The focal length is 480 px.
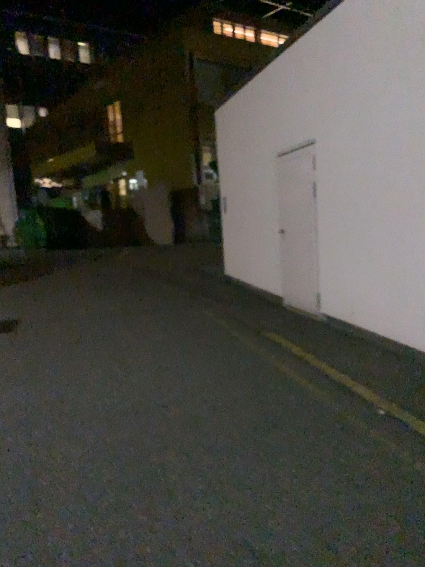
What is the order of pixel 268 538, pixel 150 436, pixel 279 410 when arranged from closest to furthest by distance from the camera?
pixel 268 538, pixel 150 436, pixel 279 410

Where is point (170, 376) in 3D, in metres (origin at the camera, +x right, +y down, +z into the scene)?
(-0.35, 0.86, 4.11)

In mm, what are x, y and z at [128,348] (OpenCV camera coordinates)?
(-869, 736, 4984)

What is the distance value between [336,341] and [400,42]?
2767mm

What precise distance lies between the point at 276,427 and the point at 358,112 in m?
3.08

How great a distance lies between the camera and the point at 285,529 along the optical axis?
212cm

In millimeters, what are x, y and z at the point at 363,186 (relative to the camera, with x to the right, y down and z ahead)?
(1446, -870, 4551)

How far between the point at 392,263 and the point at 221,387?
1.88 meters

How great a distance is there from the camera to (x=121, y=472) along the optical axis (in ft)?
8.63

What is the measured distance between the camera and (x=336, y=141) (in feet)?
16.3

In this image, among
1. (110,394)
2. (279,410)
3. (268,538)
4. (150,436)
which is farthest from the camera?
(110,394)

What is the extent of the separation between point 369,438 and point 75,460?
5.83 feet

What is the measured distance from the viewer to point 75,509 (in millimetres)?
2314

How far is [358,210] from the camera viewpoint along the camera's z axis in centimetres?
466

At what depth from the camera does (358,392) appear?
3.63 m

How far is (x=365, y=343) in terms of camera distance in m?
4.69

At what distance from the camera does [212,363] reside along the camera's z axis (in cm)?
445

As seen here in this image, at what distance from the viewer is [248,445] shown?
9.53 feet

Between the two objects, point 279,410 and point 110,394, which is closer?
point 279,410

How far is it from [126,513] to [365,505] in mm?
1145

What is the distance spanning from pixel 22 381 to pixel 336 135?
3.88 meters

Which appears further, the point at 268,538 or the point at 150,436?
the point at 150,436
